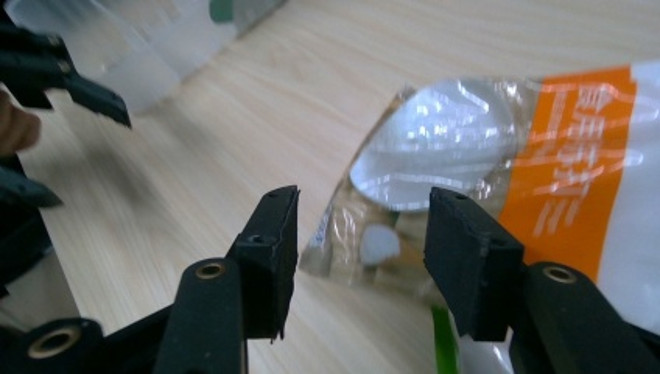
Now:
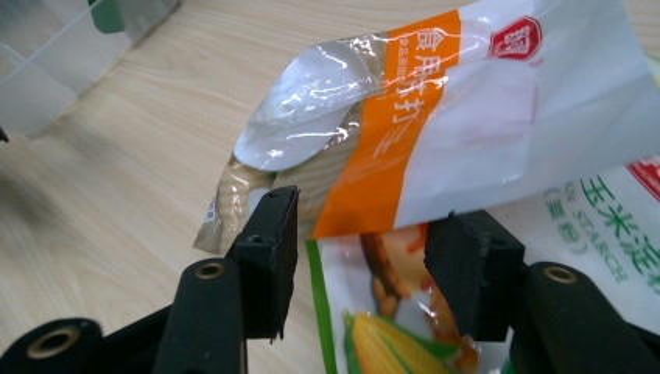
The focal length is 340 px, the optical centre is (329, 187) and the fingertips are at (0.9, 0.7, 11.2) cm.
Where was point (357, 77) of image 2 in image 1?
[498, 122]
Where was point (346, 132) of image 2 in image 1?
[489, 188]
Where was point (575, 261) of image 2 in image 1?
out of view
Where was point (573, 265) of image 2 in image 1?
out of view
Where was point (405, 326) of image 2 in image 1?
out of view
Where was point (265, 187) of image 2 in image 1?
[385, 224]
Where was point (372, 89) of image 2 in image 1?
[515, 140]
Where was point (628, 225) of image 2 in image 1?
out of view
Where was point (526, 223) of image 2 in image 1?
out of view
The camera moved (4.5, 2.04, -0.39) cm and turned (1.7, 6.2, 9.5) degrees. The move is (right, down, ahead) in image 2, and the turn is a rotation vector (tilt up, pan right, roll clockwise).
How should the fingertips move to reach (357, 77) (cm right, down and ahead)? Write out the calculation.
In image 1: (498, 122)
Lens distortion: small
With the camera's turn undone = (498, 122) rotated by (-1.7, -6.2, -9.5) degrees = (442, 112)
Parallax in x = 442 - 357 = 85 px
Pixels from centre = 442 - 329 = 113 px
Depth = (focal length · move right - pixels from centre · move ahead) / parallax = (340 · 4.5 - 113 · (-0.39)) / 85 = (1530 - (-44.07)) / 85 = 1574.07 / 85 = 18.5 cm
Right of the camera = (x - centre x) · depth / focal length = (357 - 329) · 18.5 / 340 = 1.5 cm
Down from the camera = (y - centre y) · depth / focal length = (77 - 187) · 18.5 / 340 = -6.0 cm
Offset = (right, down, depth) - fingertips = (1.5, -6.0, 18.5) - (0.9, 0.7, 11.2) = (0.6, -6.7, 7.3) cm
Is that point where the fingertips would close? no
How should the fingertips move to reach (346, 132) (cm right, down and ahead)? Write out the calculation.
In image 1: (489, 188)
Lens distortion: small
With the camera's turn undone = (489, 188) rotated by (-1.7, -6.2, -9.5) degrees = (445, 175)
Parallax in x = 445 - 346 = 99 px
Pixels from centre = 445 - 329 = 116 px
Depth = (focal length · move right - pixels from centre · move ahead) / parallax = (340 · 4.5 - 116 · (-0.39)) / 99 = (1530 - (-45.24)) / 99 = 1575.24 / 99 = 15.9 cm
Right of the camera = (x - centre x) · depth / focal length = (346 - 329) · 15.9 / 340 = 0.8 cm
Down from the camera = (y - centre y) · depth / focal length = (132 - 187) · 15.9 / 340 = -2.6 cm
Offset = (right, down, depth) - fingertips = (0.8, -2.6, 15.9) - (0.9, 0.7, 11.2) = (-0.1, -3.3, 4.7) cm
Is that point where the fingertips would close? no
